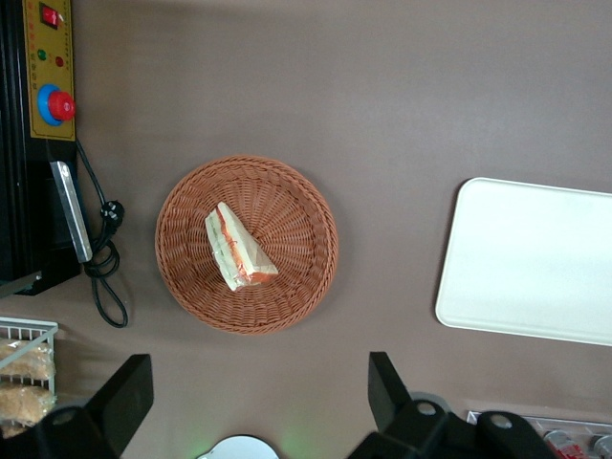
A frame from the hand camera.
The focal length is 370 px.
(1) How wide does the basket measure?
1) 23 in
2) 16 in
3) 32 in
4) 11 in
Solution: 4) 11 in
(2) From where this photo was taken, how far away is the basket?
1) 16 in
2) 24 in
3) 36 in
4) 10 in
Solution: 2) 24 in
